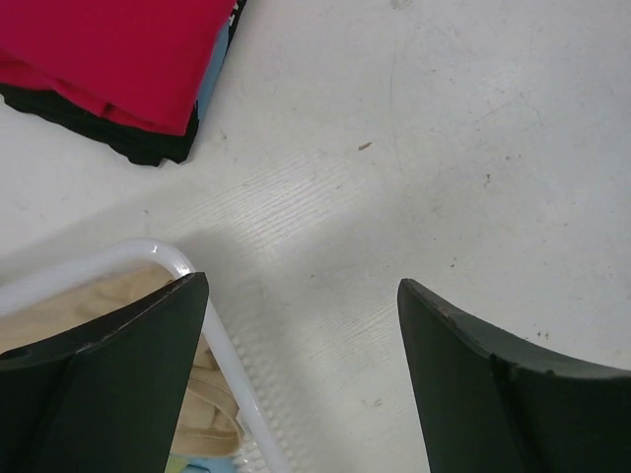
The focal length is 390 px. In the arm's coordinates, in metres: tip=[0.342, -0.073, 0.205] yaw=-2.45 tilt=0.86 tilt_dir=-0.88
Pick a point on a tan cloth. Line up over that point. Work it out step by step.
Tan cloth: pixel (209, 431)
Where the gripper would land: (310, 255)
Error right in the picture ≈ -0.083 m
Error up in the picture ≈ -0.147 m
Picture right, in the arm's axes = (cos(yaw), sin(yaw)) = (cos(-2.45), sin(-2.45)) = (-0.770, -0.638)
Picture up, in the arm's axes = (-sin(yaw), cos(yaw)) = (0.638, -0.770)
Move = error right * picture right + error up * picture up = -0.083 * (-0.770, -0.638) + (-0.147) * (0.638, -0.770) = (-0.030, 0.166) m
Target = tip + move = (0.342, -0.073) + (-0.030, 0.166) = (0.312, 0.093) m
Distance to move = sqrt((-0.030)^2 + 0.166^2) = 0.169 m
Lined up to begin with (within 0.02 m)? 0.169 >= 0.02, so no
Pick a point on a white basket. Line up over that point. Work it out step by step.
White basket: pixel (18, 295)
Where the gripper would land: (310, 255)
Error right in the picture ≈ -0.262 m
Error up in the picture ≈ -0.039 m
Picture right, in the arm's axes = (cos(yaw), sin(yaw)) = (cos(-2.45), sin(-2.45)) = (-0.770, -0.638)
Picture up, in the arm's axes = (-sin(yaw), cos(yaw)) = (0.638, -0.770)
Move = error right * picture right + error up * picture up = -0.262 * (-0.770, -0.638) + (-0.039) * (0.638, -0.770) = (0.177, 0.197) m
Target = tip + move = (0.342, -0.073) + (0.177, 0.197) = (0.519, 0.124) m
Distance to move = sqrt(0.177^2 + 0.197^2) = 0.265 m
Lined up to begin with (within 0.02 m)? 0.265 >= 0.02, so no
